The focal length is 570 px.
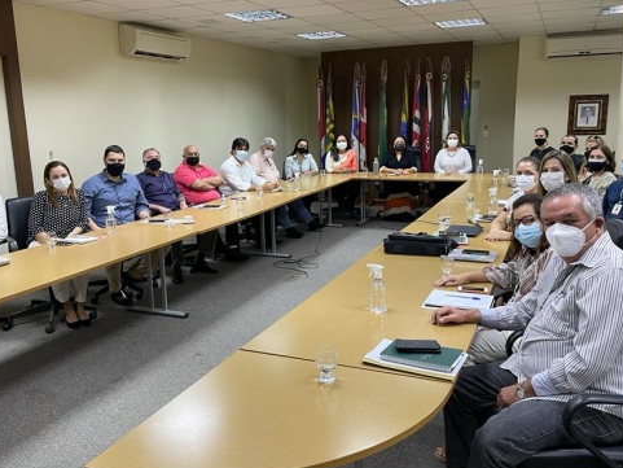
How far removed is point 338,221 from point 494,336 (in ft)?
19.8

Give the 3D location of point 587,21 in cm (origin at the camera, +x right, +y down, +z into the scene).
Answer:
(368, -284, 774)

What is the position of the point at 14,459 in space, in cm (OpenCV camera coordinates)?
(-132, 100, 251)

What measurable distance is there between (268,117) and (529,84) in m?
4.45

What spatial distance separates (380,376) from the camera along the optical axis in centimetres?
179

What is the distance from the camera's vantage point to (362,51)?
33.4 ft

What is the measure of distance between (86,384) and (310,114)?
9432 millimetres

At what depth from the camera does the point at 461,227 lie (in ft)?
13.5

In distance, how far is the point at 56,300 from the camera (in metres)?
4.25

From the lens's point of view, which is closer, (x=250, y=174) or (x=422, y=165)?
(x=250, y=174)

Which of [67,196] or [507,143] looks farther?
[507,143]

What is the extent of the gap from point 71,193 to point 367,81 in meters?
6.89

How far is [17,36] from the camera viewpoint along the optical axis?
18.4 feet

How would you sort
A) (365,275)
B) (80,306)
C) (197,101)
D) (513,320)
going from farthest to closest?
1. (197,101)
2. (80,306)
3. (365,275)
4. (513,320)

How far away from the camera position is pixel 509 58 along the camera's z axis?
10078 millimetres

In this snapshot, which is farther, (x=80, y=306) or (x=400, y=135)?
(x=400, y=135)

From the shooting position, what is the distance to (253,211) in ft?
17.0

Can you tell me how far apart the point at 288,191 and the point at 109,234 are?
272 centimetres

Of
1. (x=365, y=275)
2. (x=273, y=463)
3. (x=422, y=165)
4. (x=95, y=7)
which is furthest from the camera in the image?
(x=422, y=165)

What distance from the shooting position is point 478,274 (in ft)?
9.20

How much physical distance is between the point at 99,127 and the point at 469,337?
19.0 ft

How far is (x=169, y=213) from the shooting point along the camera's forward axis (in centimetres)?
516

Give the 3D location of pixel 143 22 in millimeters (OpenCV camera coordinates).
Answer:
(-2076, -2601, 7027)
